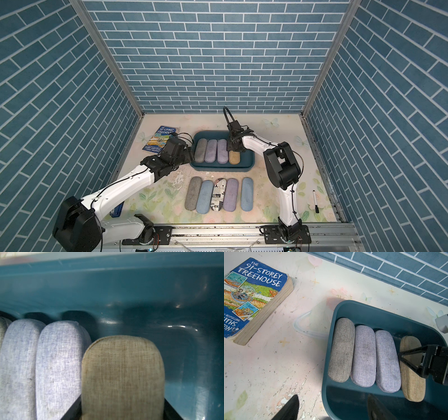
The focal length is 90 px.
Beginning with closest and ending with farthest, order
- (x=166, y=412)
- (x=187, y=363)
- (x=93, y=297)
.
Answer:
(x=166, y=412), (x=93, y=297), (x=187, y=363)

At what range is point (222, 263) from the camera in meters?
0.042

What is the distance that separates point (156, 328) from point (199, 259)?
0.075 meters

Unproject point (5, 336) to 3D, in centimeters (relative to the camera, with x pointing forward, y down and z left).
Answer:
(12.8, 0.1, 13.4)

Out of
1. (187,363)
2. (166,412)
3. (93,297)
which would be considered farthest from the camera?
(187,363)

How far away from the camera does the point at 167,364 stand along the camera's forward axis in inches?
4.37

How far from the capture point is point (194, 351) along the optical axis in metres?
0.104

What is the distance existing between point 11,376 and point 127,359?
0.143 meters

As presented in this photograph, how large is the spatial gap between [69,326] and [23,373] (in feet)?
0.252

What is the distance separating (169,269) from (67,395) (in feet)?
0.414

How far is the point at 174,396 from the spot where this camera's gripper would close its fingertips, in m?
0.074

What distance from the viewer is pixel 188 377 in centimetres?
10.6

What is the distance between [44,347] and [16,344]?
4.1 centimetres

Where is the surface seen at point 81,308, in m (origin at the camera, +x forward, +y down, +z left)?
(0.110, -0.028, 0.034)

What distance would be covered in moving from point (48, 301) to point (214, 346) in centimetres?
18.3

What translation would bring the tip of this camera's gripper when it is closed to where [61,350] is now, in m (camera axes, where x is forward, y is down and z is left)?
(0.007, -0.039, 0.058)

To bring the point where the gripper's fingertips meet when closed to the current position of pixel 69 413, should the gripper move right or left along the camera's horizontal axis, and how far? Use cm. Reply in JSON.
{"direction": "left", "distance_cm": 3.5}

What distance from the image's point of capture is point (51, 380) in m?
0.101

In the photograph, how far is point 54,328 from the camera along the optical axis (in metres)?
0.109

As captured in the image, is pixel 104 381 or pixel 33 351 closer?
pixel 104 381

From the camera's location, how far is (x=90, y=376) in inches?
2.62

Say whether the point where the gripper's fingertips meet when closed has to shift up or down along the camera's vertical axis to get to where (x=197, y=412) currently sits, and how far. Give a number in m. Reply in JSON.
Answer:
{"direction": "down", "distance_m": 0.032}

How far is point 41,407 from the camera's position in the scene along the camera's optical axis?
103 mm

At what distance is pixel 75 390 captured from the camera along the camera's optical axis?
0.314 ft

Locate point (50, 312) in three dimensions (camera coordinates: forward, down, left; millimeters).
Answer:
(125, -27, 77)

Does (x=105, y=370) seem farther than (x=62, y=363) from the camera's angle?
No
